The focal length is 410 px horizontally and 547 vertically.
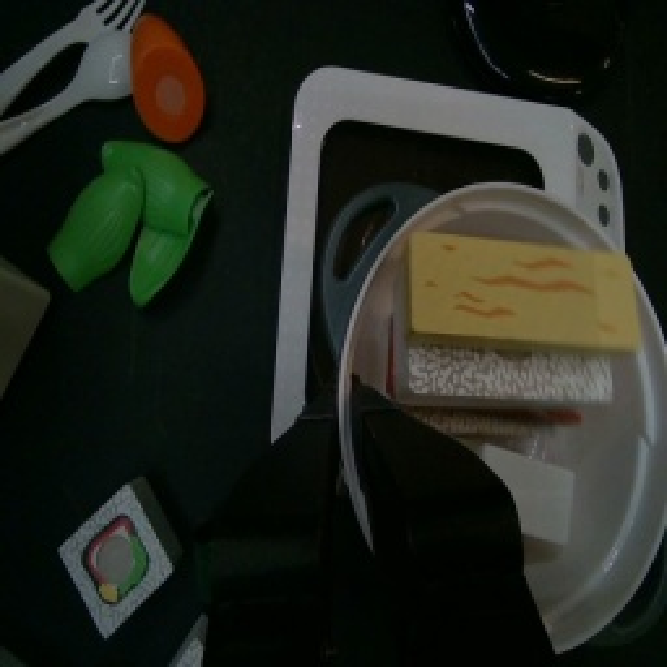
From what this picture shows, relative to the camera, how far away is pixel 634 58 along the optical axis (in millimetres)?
296
